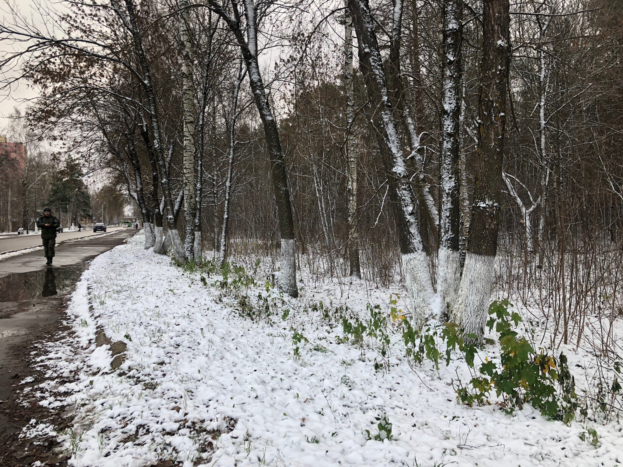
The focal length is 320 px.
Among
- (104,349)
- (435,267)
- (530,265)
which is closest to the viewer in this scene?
(104,349)

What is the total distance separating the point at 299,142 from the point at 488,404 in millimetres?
10577

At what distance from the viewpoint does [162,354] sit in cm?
402

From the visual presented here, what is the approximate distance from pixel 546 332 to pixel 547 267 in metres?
1.29

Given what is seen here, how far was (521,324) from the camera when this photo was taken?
5828 mm

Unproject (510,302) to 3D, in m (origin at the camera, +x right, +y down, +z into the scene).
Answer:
(4.44, 1.53, 7.15)

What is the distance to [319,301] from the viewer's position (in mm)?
7578

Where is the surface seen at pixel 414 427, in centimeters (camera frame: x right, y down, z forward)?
(95, 179, 296)

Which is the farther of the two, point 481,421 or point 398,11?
point 398,11

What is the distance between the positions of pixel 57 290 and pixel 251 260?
19.6 feet

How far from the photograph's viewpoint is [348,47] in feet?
30.4

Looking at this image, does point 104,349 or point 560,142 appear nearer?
point 104,349

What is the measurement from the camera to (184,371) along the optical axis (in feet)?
12.0

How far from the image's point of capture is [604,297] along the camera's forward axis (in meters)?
5.32

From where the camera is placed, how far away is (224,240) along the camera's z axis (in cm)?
1092

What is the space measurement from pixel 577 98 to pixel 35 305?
16.8 m

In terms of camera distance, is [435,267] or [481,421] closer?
[481,421]

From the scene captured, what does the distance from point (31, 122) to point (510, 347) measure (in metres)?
15.1

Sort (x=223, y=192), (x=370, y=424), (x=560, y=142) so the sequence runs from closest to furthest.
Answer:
1. (x=370, y=424)
2. (x=560, y=142)
3. (x=223, y=192)

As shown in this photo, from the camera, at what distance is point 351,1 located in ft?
18.6

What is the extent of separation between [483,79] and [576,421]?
13.8 feet

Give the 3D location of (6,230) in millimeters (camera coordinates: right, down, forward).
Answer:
(-41142, -364, 43250)

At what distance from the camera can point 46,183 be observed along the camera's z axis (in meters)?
49.4
